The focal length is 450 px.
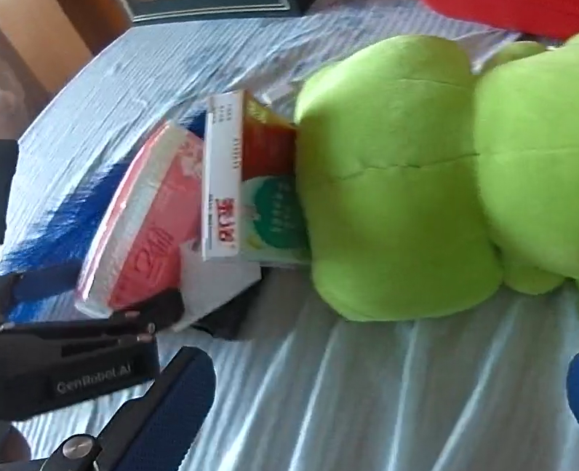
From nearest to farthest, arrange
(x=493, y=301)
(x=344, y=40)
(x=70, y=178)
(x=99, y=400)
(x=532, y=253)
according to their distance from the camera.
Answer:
(x=532, y=253) → (x=493, y=301) → (x=99, y=400) → (x=344, y=40) → (x=70, y=178)

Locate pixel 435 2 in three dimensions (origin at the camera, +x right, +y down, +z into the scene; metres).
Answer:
(0.111, -0.191, 0.316)

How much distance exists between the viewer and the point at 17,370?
0.14 m

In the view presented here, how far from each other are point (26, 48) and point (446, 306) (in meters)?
0.93

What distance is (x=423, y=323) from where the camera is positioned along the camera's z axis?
8.83 inches

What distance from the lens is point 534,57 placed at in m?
0.15

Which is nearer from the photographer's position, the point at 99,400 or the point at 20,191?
the point at 99,400

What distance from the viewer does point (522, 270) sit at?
177 millimetres

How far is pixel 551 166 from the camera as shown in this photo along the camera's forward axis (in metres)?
0.13

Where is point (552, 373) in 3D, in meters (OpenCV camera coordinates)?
(0.129, 0.072, 0.190)

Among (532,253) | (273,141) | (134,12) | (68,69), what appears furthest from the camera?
(68,69)

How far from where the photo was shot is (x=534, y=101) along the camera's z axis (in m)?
0.14

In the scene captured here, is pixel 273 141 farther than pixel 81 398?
Yes

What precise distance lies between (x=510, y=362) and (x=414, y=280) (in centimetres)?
8.0

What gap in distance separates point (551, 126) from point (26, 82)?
1302 millimetres

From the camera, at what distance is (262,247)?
189mm

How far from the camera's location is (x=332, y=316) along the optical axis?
247 mm

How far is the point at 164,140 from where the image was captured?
233mm

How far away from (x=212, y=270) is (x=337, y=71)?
12.2 centimetres

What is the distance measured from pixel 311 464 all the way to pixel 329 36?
0.34 meters

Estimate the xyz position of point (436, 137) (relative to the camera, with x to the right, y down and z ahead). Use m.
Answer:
(0.054, -0.036, 0.156)

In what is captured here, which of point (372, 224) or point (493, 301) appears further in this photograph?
point (493, 301)

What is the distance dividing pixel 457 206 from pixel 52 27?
759mm
